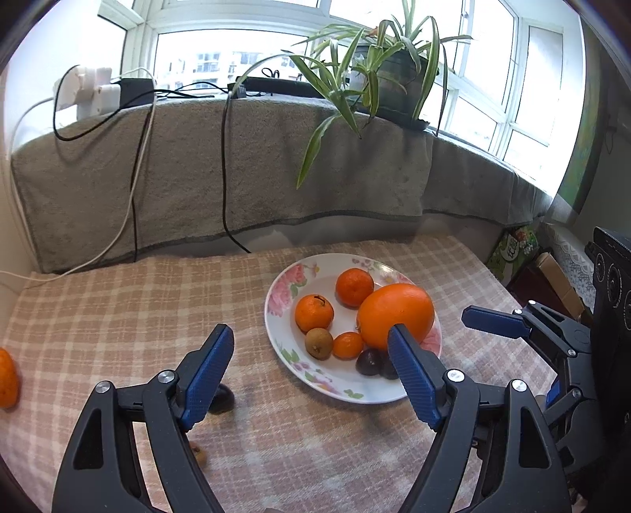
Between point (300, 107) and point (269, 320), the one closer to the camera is point (269, 320).
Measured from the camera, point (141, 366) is 0.168 m away.
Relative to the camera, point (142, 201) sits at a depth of 0.240 m.
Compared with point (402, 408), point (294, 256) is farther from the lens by 0.148 m.
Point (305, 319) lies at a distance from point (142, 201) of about 0.240 m.
